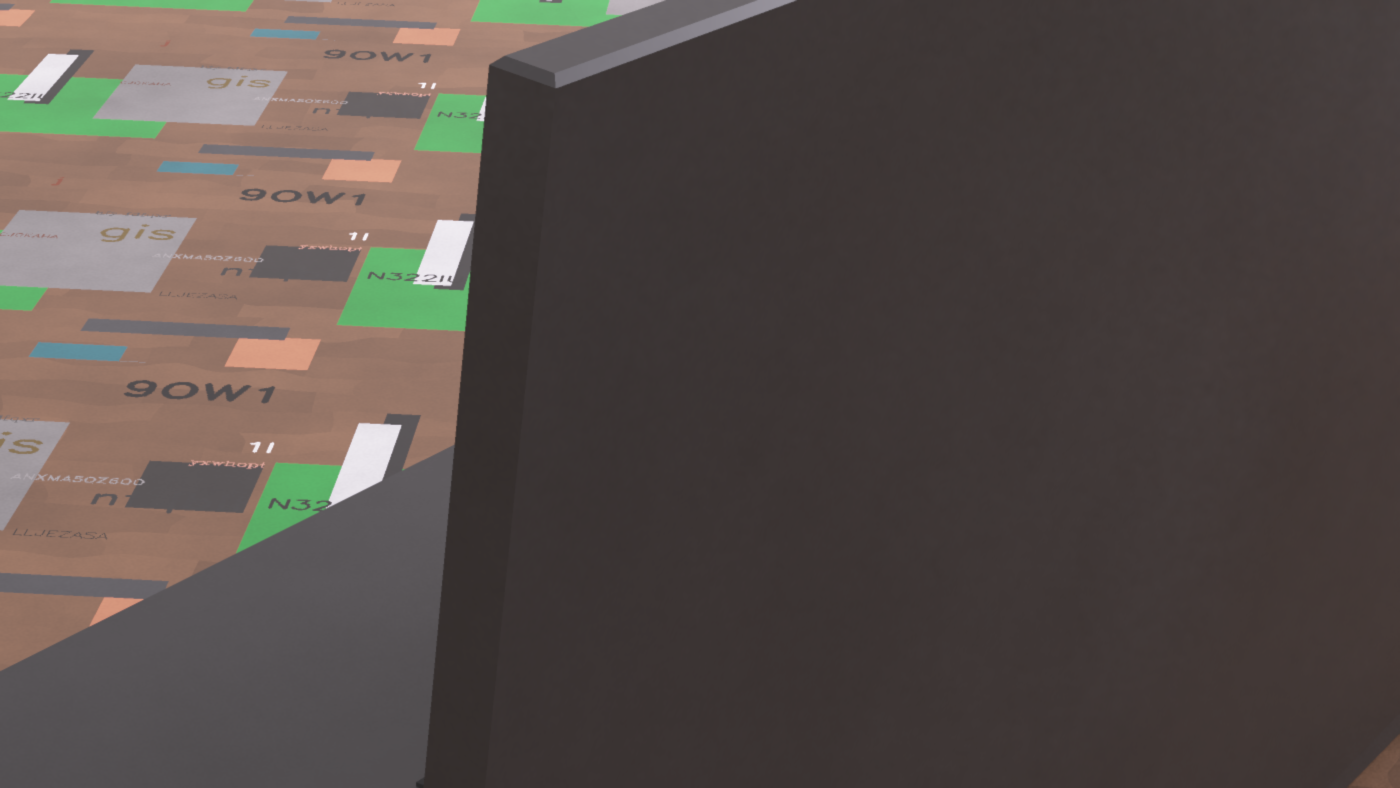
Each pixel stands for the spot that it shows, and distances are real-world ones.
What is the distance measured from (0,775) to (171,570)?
0.393 ft

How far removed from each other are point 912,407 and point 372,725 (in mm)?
263

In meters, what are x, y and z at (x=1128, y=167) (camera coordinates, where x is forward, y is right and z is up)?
(0.405, 0.058, 0.031)

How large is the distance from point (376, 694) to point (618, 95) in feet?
1.146

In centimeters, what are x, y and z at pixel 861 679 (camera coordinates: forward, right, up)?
(38.8, 2.1, -3.7)

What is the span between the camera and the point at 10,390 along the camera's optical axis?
0.797 metres

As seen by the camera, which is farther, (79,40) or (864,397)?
(79,40)

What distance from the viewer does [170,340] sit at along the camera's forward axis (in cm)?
83.5

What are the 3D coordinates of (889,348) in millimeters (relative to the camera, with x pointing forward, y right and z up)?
(361, 23, 6)

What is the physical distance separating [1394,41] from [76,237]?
52.6cm

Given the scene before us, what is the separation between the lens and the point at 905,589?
0.390 metres

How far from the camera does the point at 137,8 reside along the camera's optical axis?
1157 millimetres

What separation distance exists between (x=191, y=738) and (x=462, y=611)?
0.308m

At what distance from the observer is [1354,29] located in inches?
18.24

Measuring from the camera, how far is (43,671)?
2.053ft

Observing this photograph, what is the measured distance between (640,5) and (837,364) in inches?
33.47

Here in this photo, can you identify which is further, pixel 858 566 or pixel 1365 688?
pixel 1365 688

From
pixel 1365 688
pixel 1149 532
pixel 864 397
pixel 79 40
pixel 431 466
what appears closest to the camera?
pixel 864 397

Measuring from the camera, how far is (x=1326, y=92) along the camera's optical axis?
462mm

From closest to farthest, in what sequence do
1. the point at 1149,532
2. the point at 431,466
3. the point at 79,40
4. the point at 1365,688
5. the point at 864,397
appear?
1. the point at 864,397
2. the point at 1149,532
3. the point at 1365,688
4. the point at 431,466
5. the point at 79,40

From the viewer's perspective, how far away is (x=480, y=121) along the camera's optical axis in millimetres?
1035

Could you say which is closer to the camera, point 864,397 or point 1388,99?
point 864,397

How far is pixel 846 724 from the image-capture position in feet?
1.274
